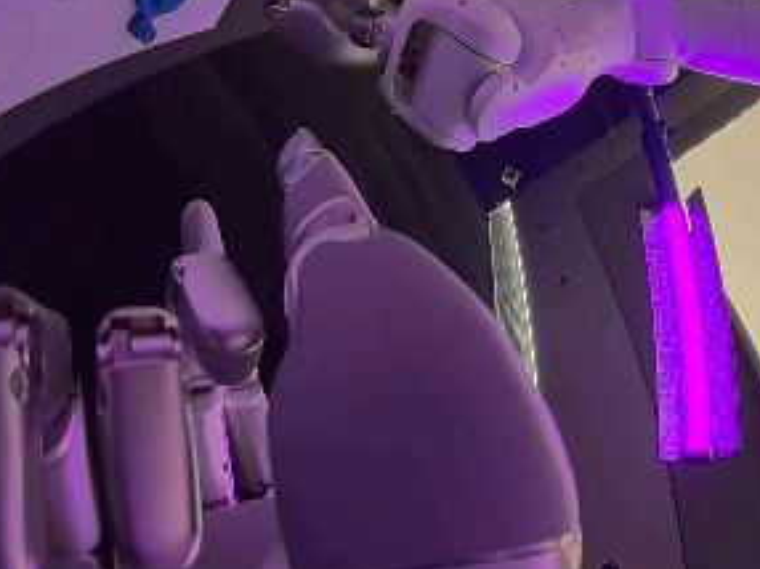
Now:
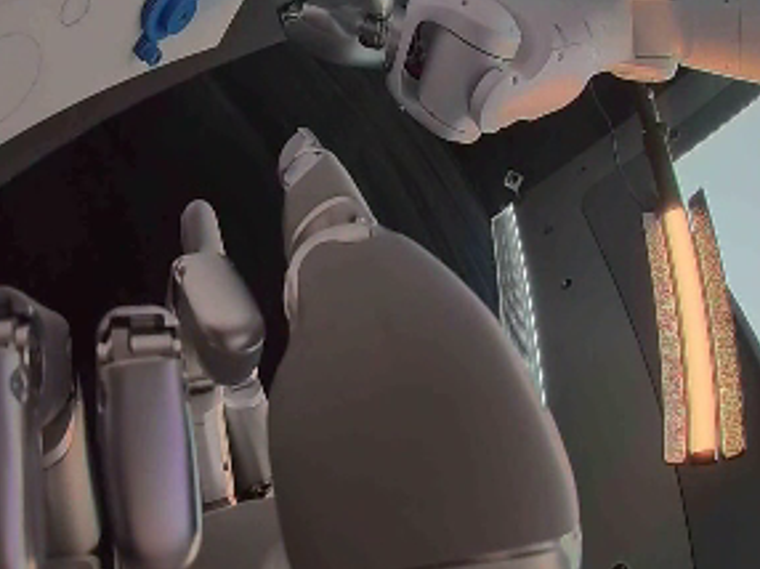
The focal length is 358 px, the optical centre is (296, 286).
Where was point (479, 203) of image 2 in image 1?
[476, 197]
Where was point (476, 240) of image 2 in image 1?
[474, 236]
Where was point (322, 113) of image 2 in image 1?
[319, 103]
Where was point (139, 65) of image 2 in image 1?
[133, 43]
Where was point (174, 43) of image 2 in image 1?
[168, 22]
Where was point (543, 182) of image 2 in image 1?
[540, 179]
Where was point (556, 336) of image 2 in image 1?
[551, 334]
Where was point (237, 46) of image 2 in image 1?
[233, 29]
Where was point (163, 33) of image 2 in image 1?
[157, 11]
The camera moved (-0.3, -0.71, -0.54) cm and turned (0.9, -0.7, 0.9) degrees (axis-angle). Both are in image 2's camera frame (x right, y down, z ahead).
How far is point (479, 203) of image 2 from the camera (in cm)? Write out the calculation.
Same point in image 1: (476, 197)
Lens distortion: too large to triangulate
Depth ≈ 258.3 cm
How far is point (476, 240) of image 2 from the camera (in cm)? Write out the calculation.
Same point in image 1: (474, 236)
Lens distortion: too large to triangulate
Depth ≈ 225.0 cm
